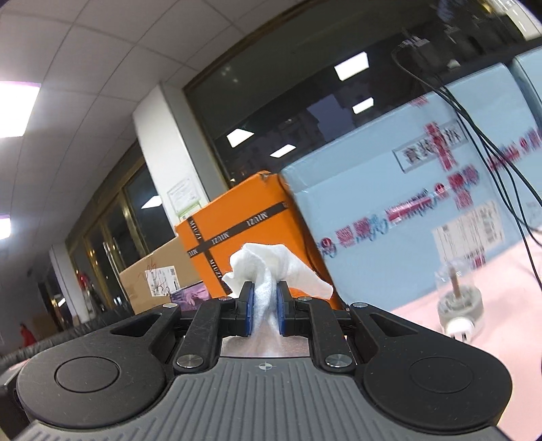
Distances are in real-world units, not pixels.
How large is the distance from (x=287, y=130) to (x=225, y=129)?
0.620m

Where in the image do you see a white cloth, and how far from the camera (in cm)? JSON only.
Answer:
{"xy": [271, 268], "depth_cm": 12.9}

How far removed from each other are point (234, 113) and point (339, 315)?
8.371ft

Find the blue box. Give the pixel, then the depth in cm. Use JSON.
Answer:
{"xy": [407, 210], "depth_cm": 32.8}

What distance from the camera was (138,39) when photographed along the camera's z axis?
4.359 ft

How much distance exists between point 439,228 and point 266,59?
2.435 meters

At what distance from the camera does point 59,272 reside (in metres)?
3.513

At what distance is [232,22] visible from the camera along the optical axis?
162.8 centimetres

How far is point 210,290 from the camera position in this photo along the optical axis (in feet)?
1.494

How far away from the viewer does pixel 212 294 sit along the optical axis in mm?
456

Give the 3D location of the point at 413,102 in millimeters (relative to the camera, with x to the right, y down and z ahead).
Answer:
(221, -186, 297)

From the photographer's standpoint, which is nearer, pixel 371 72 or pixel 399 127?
pixel 399 127

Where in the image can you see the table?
(508,292)

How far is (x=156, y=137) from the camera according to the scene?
2.079 metres

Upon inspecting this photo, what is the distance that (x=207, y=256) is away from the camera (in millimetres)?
439

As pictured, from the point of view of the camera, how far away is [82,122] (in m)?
1.802

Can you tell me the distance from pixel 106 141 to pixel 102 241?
178.3cm

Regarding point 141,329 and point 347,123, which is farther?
point 347,123

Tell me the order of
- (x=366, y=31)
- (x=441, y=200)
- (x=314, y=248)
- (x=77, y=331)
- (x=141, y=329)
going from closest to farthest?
(x=141, y=329) < (x=441, y=200) < (x=314, y=248) < (x=77, y=331) < (x=366, y=31)

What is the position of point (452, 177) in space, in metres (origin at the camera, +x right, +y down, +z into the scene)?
(0.276, -0.074, 0.293)
